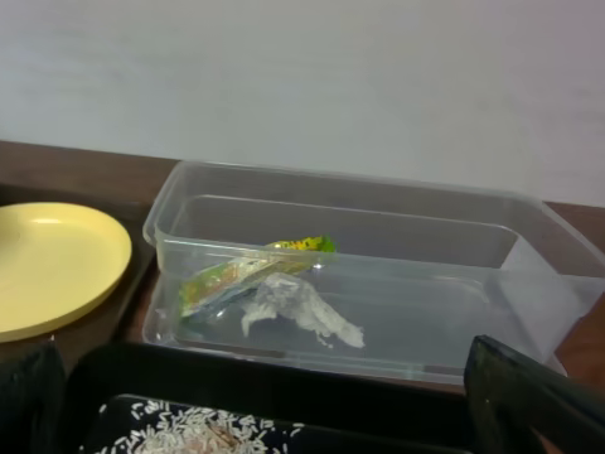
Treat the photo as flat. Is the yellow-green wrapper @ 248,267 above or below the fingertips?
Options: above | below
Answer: above
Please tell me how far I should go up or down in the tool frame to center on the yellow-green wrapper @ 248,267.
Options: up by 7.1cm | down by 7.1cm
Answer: down by 7.1cm
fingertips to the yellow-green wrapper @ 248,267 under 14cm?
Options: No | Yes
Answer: No
